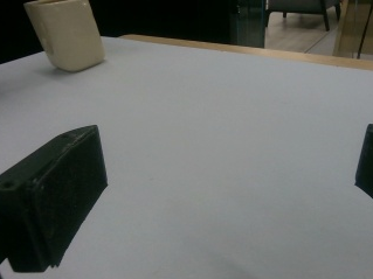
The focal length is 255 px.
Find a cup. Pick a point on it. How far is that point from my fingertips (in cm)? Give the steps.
Where the fingertips would meet: at (232, 154), depth ≈ 11.2 cm
Cup: at (64, 34), depth ≈ 40.4 cm
Forward = object depth - fingertip depth = 40.4 - 11.2 = 29.2 cm
Right of the fingertips ≈ -24.5 cm
Down from the fingertips ≈ -17.6 cm
Total distance = √(forward² + right² + down²) = √(29.2² + (-24.5)² + (-17.6)²) = 42.0 cm
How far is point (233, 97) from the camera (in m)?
0.321
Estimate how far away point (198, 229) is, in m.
0.171
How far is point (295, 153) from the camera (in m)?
0.224
